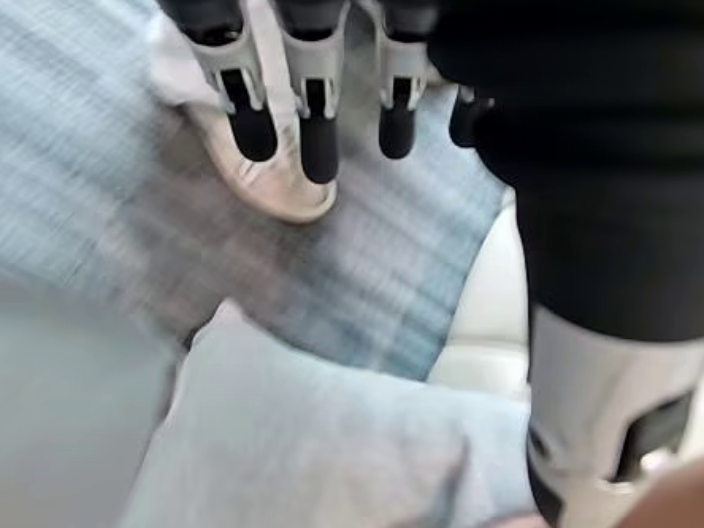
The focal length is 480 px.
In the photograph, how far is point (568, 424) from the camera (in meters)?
0.08

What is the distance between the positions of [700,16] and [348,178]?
552 millimetres

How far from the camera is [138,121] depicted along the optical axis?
1.611ft

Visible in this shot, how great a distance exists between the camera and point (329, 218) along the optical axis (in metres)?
0.57

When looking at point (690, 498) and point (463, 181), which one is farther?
point (463, 181)

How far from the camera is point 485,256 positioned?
2.098 feet

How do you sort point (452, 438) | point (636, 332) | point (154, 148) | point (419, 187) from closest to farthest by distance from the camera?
point (636, 332)
point (452, 438)
point (154, 148)
point (419, 187)

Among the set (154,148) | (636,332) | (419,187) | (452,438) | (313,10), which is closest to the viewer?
(636,332)

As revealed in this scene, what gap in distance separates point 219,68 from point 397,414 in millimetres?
233

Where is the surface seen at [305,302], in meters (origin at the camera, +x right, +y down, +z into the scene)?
(-0.053, 0.043, 0.550)

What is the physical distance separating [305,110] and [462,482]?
215 mm

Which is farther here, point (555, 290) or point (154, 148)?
point (154, 148)

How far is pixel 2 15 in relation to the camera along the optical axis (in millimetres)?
458

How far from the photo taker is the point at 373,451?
0.970 feet

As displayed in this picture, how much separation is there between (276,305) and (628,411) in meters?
0.48

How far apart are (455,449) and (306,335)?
0.29 m

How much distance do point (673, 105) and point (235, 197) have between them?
510 millimetres

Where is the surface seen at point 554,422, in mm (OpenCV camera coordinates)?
(35, 27, 84)

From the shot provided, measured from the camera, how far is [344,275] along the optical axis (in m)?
0.57

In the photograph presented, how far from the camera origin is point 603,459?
0.08 meters

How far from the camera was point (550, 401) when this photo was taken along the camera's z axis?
82 mm

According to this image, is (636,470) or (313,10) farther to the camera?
(313,10)

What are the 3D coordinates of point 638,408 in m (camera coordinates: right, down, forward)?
(0.044, 0.022, 0.074)
